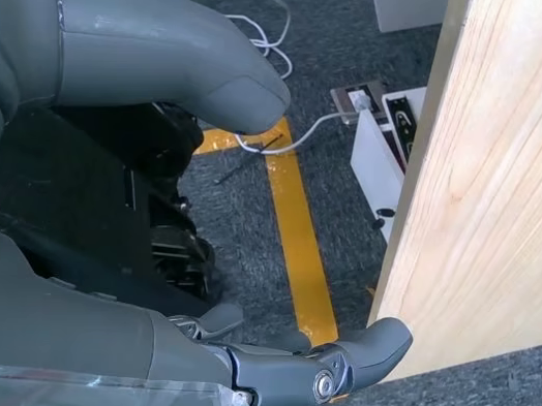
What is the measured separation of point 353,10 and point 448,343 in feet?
3.05

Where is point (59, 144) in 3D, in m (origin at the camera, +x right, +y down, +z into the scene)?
(-0.119, -0.033, 0.257)

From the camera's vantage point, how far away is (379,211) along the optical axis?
0.70 metres

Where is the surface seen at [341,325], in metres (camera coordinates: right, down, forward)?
(0.117, 0.203, 0.721)

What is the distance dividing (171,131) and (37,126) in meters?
0.17

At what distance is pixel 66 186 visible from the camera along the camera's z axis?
0.24 m

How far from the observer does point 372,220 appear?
81.9 cm

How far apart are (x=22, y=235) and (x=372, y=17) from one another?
1.14 meters

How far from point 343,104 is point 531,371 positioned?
627mm

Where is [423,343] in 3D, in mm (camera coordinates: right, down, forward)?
(183, 169, 521)

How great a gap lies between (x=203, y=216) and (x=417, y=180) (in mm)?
646

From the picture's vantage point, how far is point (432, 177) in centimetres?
24.2

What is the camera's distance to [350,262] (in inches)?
30.66

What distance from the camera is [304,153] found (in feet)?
3.02

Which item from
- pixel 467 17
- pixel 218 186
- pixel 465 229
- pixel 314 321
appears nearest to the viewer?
pixel 467 17

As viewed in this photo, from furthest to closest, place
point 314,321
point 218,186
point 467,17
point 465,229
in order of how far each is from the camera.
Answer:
point 218,186 → point 314,321 → point 465,229 → point 467,17

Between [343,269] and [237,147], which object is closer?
[343,269]

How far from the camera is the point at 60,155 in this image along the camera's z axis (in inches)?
9.94

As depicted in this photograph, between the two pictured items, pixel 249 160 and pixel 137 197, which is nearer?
pixel 137 197

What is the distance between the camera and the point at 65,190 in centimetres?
24.4

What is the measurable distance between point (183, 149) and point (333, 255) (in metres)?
0.43

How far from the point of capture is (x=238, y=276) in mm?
781
